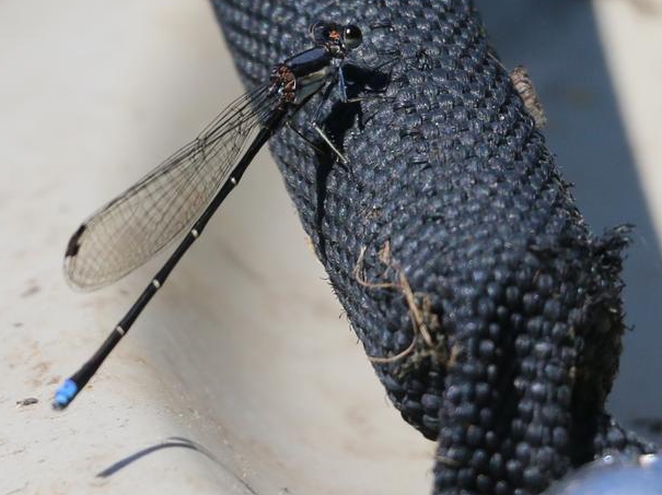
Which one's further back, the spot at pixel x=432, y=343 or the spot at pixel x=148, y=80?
spot at pixel x=148, y=80
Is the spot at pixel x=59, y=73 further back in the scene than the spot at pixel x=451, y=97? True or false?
True.
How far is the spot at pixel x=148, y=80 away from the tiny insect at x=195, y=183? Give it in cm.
1.9
